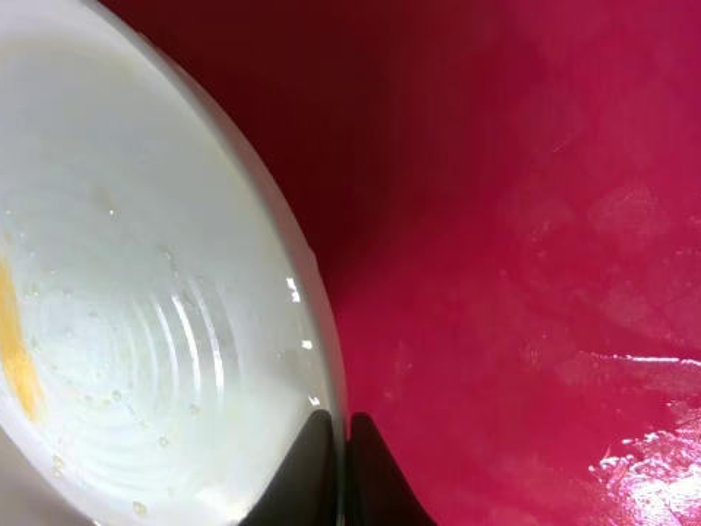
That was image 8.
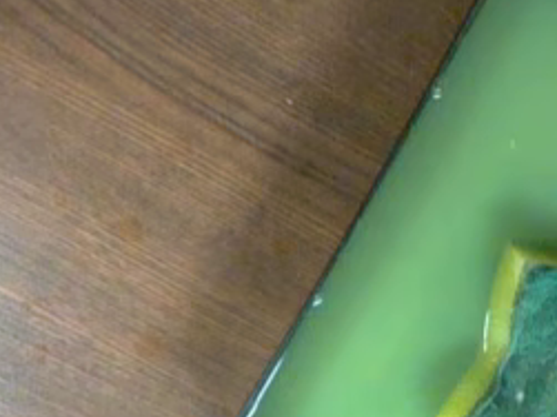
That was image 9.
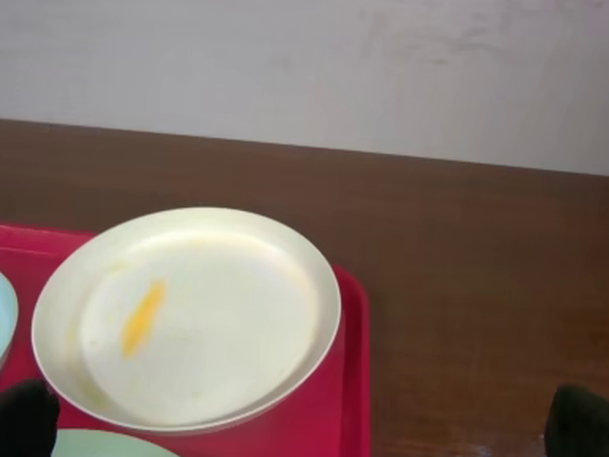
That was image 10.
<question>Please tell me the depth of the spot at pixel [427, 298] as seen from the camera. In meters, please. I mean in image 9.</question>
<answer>0.307</answer>
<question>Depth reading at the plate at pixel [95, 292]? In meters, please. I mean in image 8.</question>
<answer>0.126</answer>
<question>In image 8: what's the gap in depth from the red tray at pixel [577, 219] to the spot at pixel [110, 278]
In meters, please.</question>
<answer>0.026</answer>
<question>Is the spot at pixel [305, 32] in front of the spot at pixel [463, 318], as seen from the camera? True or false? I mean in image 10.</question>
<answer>False.</answer>
